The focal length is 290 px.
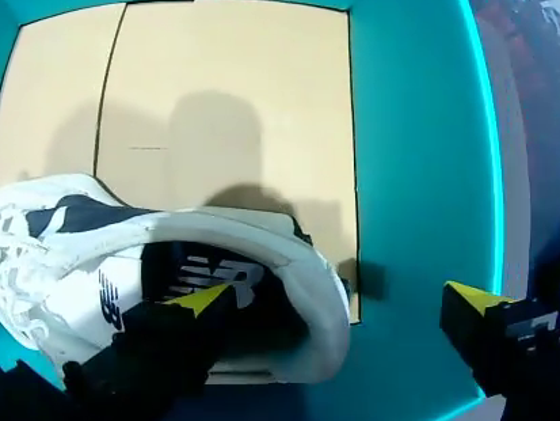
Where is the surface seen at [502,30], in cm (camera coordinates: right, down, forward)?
(33.4, -28.2, 28.2)

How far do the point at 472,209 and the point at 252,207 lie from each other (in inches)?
5.81

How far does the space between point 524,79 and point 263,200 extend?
0.43 metres

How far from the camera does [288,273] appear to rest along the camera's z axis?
96mm

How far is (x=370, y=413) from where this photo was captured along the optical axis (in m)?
0.11

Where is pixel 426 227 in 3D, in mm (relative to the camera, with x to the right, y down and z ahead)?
(78, 10, 141)

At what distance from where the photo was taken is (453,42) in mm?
104

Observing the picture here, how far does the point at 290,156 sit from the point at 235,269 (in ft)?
0.32

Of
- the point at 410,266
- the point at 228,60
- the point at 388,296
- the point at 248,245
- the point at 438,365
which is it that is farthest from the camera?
the point at 228,60

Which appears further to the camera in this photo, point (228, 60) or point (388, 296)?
point (228, 60)

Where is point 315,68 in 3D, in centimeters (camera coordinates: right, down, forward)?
(2.6, -11.7, 21.7)

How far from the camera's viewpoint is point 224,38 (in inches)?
7.97

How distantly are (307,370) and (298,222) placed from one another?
0.417ft

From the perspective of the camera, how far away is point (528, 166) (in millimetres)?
284

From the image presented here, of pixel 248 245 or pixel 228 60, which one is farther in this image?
pixel 228 60

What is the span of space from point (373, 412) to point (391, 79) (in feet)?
0.65

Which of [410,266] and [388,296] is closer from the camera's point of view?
[410,266]

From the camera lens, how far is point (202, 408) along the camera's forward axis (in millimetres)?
125

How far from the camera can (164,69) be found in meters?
0.20

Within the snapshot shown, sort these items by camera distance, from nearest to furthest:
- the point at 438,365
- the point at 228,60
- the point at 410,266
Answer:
the point at 438,365, the point at 410,266, the point at 228,60

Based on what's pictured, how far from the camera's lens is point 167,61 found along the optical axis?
19.5 cm

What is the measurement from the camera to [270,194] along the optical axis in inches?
8.40

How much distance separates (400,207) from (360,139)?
0.241 ft
